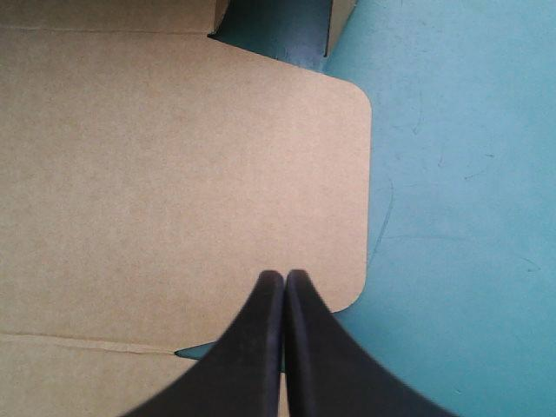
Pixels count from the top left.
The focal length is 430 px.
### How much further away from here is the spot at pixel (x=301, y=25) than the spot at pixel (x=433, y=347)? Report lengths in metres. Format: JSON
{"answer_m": 0.041}

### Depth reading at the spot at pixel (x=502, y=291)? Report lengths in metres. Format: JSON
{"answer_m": 0.223}

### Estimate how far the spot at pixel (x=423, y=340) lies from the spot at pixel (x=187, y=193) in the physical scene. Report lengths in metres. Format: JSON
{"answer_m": 0.146}

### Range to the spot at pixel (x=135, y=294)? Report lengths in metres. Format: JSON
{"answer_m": 0.227}

